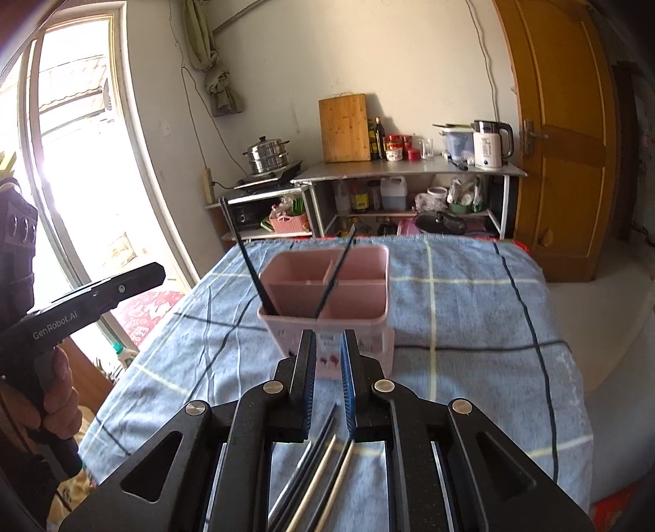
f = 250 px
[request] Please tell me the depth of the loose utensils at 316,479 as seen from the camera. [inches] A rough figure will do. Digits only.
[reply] 8
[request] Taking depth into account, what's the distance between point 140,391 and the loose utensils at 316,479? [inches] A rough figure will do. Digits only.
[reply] 14
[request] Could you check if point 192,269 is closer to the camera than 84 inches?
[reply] Yes.
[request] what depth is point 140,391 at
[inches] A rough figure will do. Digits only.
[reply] 13
